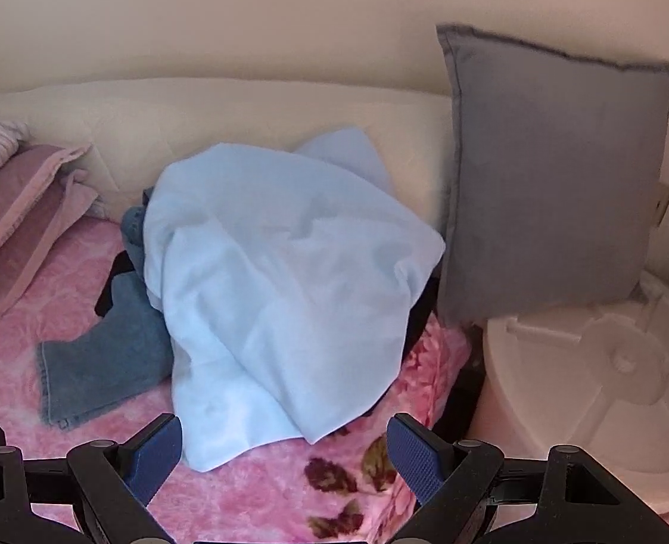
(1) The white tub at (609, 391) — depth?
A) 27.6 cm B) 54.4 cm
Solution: B)
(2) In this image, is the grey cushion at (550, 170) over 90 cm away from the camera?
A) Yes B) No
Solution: B)
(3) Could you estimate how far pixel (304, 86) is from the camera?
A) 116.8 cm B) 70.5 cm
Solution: B)
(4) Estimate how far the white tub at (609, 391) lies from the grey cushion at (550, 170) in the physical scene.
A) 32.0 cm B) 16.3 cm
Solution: A)
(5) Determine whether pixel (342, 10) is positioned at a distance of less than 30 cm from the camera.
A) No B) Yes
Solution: A)
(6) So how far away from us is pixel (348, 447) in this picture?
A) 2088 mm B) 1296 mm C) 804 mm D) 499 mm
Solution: D)
